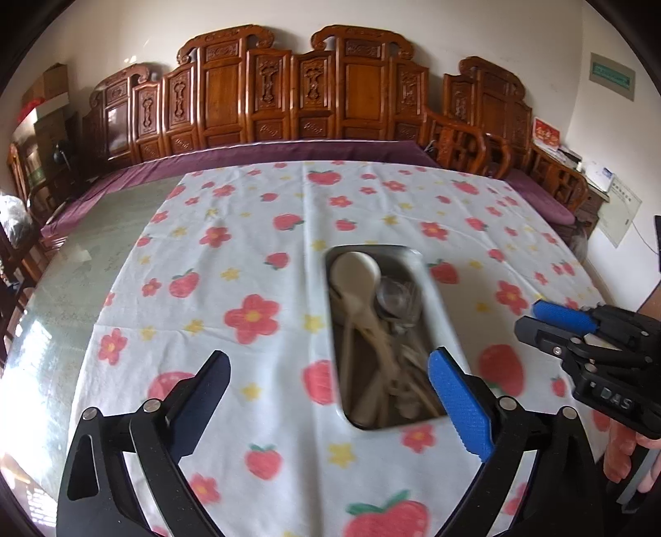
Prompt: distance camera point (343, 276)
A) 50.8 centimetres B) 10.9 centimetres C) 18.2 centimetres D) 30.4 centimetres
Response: D) 30.4 centimetres

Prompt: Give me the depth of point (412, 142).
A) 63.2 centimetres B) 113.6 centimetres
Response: B) 113.6 centimetres

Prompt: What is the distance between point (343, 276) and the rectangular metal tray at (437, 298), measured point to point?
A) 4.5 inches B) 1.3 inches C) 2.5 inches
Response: A) 4.5 inches

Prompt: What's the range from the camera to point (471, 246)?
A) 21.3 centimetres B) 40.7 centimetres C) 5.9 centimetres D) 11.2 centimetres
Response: B) 40.7 centimetres

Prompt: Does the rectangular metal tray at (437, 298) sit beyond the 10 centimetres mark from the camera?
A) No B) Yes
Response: B) Yes

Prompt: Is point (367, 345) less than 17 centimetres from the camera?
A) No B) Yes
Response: A) No

